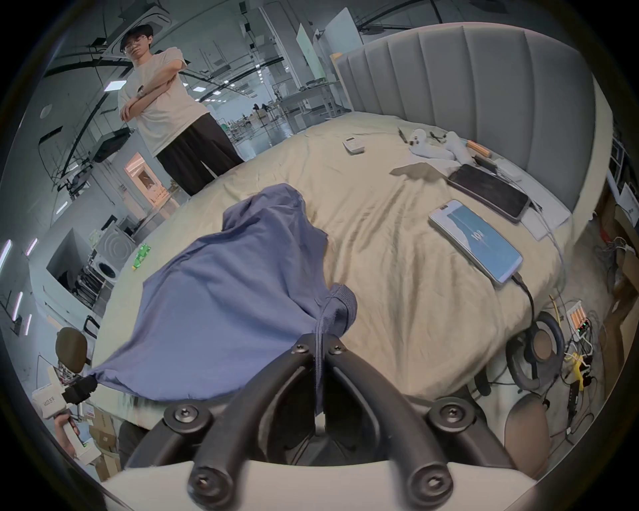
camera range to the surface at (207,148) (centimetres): 76.9
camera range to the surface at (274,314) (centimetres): 23.9
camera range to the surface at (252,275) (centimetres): 30.1
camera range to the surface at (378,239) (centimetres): 27.3
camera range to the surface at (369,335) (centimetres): 19.5
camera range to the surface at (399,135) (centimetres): 47.8
